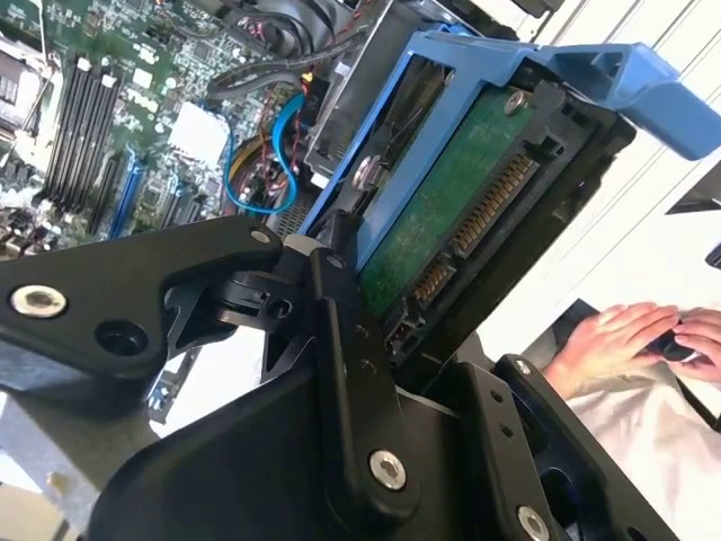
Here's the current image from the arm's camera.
Prompt: What is the true 3D distance from point (122,67) to point (29,286)? [centimeters] Answer in a sentence.
Response: In the real scene, point (122,67) and point (29,286) are separated by 38.3 centimeters, point to point.

Prompt: How far is point (116,405) located from point (510,378)? [centimeters] Tell me briefly.
Response: Straight-line distance, point (116,405) to point (510,378): 9.1 centimeters.

Prompt: Quick sanity check: point (116,405) more than 10 centimeters out from the camera?
Response: No

Prompt: Which of point (122,67) and point (29,286) is at the front, depth-wise? Answer in a sentence.
Response: Of the two, point (122,67) and point (29,286), the one nearest the camera is point (29,286).

Prompt: how far away is point (510,378) from the camera in this shot
[centimeters] Answer in a sentence.
Response: Seen from the camera, point (510,378) lies at a depth of 11.6 centimeters.

Prompt: Point (463,384) to point (19,50), how far? [centimeters] Answer in a sentence.
Response: The distance separating point (463,384) and point (19,50) is roughly 44.4 centimeters.

Prompt: How far away from the viewer does point (463,384) sit? [centimeters] Answer in a sentence.
Response: The distance between the camera and point (463,384) comes out to 10.0 centimeters.

